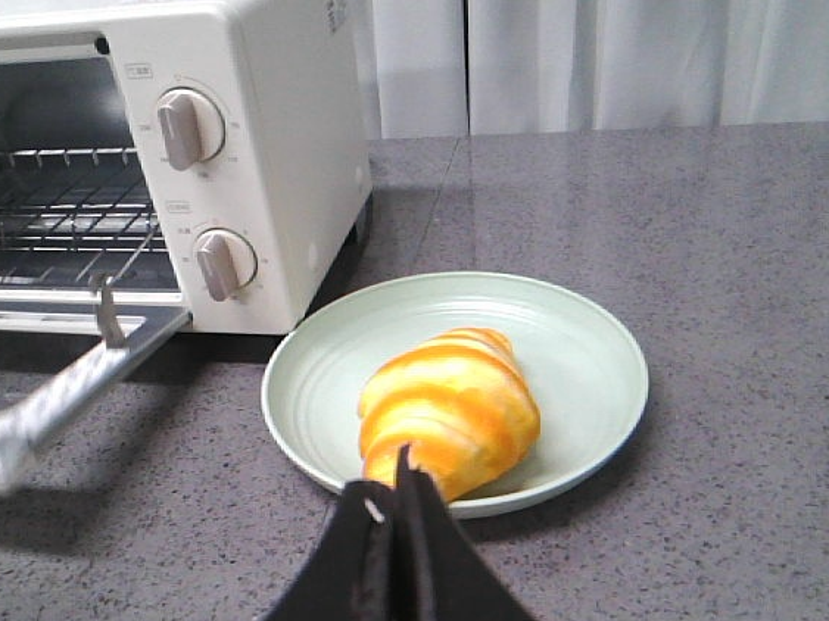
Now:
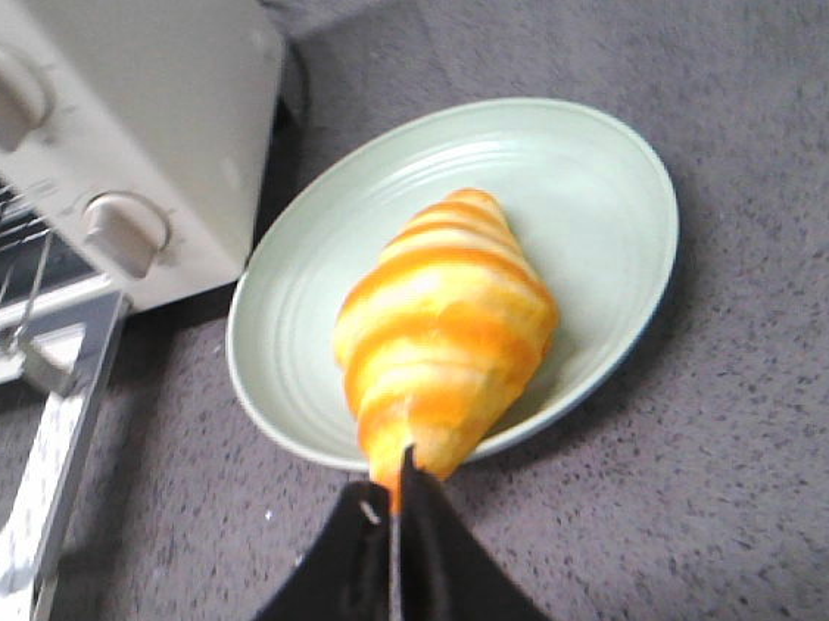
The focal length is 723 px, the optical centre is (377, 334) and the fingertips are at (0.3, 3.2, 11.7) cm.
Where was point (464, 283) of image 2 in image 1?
[483, 377]
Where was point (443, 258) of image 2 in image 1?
[473, 356]
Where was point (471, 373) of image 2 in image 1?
[469, 442]
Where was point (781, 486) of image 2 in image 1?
[670, 611]
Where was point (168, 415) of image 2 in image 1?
[183, 420]
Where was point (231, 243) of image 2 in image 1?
[294, 304]
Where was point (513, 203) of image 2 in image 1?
[521, 355]
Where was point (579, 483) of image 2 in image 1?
[516, 566]
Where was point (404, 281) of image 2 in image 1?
[437, 362]
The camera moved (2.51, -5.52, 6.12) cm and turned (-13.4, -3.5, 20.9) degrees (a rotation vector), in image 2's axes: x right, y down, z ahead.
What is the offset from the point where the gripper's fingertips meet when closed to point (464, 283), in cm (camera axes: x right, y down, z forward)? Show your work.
Same point in image 1: (483, 377)
Lens distortion: small
Without the rotation = (483, 377) rotated by (13.4, 3.5, -20.9) degrees = (508, 159)
Parallax in y = 159 − 283 = -124 px
Pixels from centre = 159 − 334 = -175 px
Depth = (focal length × move down − pixels from centre × move ahead) ÷ parallax = (723 × (-5.52) − (-175) × 6.12) ÷ (-124) = (-3990.96 − (-1071)) ÷ (-124) = -2919.96 ÷ (-124) = 23.5 cm
Right of the camera = (x − centre x) × depth ÷ focal length = (464 − 377) × 23.5 ÷ 723 = 2.8 cm
Down from the camera = (y − centre y) × depth ÷ focal length = (283 − 334) × 23.5 ÷ 723 = -1.7 cm
Offset = (right, down, depth) − fingertips = (2.8, -1.7, 23.5) − (0.3, 3.2, 11.7) = (2.5, -4.9, 11.8) cm
Between the fingers? no
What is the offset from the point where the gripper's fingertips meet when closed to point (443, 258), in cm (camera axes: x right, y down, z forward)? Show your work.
Same point in image 1: (473, 356)
Lens distortion: small
Without the rotation = (473, 356) rotated by (13.4, 3.5, -20.9) degrees = (491, 142)
Parallax in y = 142 − 258 = -116 px
Pixels from centre = 142 − 334 = -192 px
Depth = (focal length × move down − pixels from centre × move ahead) ÷ parallax = (723 × (-5.52) − (-192) × 6.12) ÷ (-116) = (-3990.96 − (-1175.04)) ÷ (-116) = -2815.92 ÷ (-116) = 24.3 cm
Right of the camera = (x − centre x) × depth ÷ focal length = (443 − 377) × 24.3 ÷ 723 = 2.2 cm
Down from the camera = (y − centre y) × depth ÷ focal length = (258 − 334) × 24.3 ÷ 723 = -2.6 cm
Offset = (right, down, depth) − fingertips = (2.2, -2.6, 24.3) − (0.3, 3.2, 11.7) = (1.9, -5.8, 12.6) cm
Between the fingers? no
